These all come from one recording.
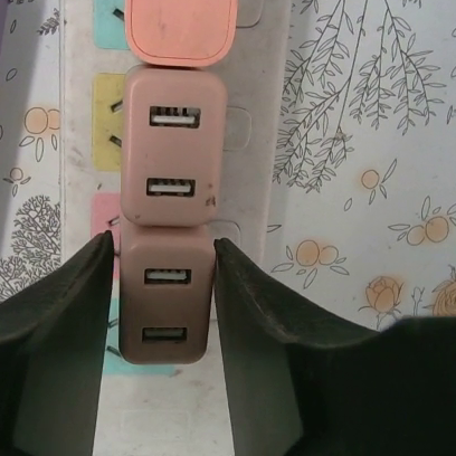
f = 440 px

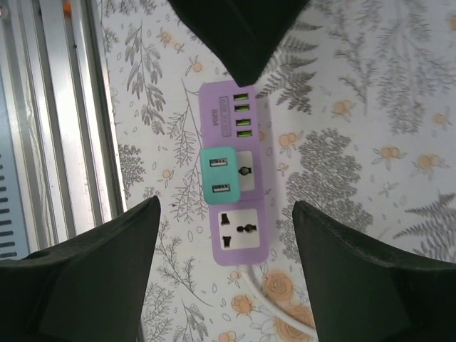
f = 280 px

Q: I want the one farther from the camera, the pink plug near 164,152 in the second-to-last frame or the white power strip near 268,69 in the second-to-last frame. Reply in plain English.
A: For the pink plug near 164,152 in the second-to-last frame versus the white power strip near 268,69 in the second-to-last frame, the deeper object is the white power strip.
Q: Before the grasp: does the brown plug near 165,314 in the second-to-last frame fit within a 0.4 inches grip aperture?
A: no
